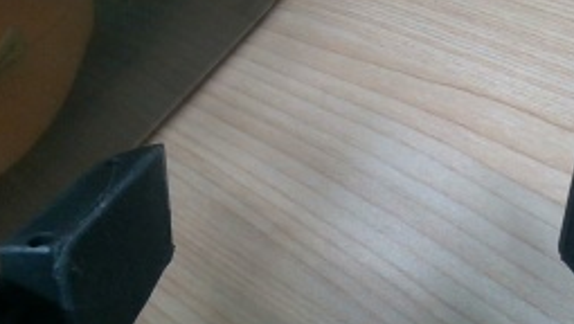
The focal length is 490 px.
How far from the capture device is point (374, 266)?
12.8 cm

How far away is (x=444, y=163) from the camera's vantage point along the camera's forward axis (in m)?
0.142

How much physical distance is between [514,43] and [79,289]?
0.510ft

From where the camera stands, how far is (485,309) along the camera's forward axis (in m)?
0.118

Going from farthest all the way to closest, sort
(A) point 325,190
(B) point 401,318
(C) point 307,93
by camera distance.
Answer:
(C) point 307,93
(A) point 325,190
(B) point 401,318

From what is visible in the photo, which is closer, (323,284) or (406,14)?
(323,284)

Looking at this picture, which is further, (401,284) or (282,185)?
(282,185)

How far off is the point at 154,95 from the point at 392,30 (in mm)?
87

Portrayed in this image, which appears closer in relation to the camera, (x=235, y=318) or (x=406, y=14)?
(x=235, y=318)

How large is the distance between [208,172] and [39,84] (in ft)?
0.172

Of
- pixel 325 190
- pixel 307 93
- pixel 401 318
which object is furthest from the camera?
pixel 307 93

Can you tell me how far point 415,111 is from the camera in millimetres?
154

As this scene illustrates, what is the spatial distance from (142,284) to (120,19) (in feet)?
0.260

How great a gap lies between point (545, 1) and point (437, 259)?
0.112 meters

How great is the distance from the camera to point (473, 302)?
11.9 centimetres

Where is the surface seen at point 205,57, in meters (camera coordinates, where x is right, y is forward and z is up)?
(-0.027, 0.168, 0.036)

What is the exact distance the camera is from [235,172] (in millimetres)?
151

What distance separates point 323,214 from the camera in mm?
139

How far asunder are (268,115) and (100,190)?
3.55 inches

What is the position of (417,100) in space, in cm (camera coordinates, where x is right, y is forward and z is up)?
(4.2, 15.6, 2.0)

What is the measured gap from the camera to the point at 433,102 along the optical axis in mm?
155

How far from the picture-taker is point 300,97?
0.536 ft

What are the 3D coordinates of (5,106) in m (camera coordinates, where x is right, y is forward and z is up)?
(-0.064, 0.115, 0.013)
